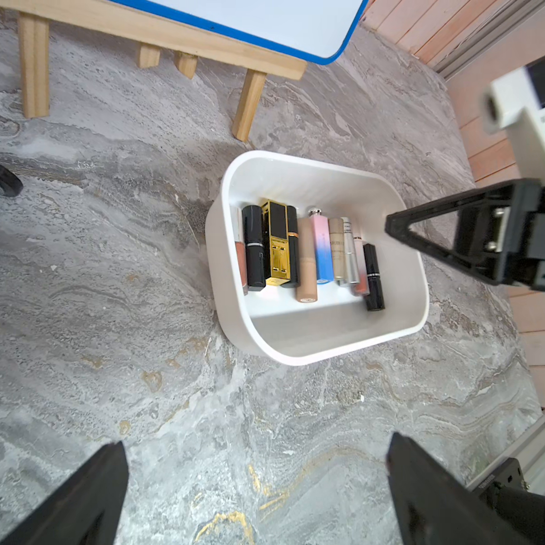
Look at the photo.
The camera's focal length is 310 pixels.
[INFO] the white storage box seen at (293, 332) left/right of gripper: right
